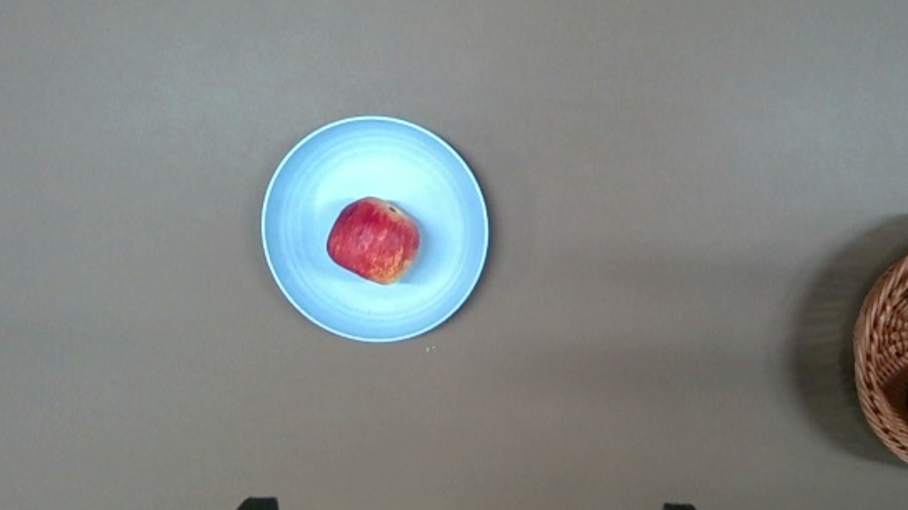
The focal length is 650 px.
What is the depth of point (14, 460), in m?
0.625
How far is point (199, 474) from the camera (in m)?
0.631
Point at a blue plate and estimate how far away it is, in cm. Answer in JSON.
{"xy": [385, 157], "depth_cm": 57.2}
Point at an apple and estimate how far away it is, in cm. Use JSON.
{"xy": [375, 239], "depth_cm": 52.1}
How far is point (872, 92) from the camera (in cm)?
58.0
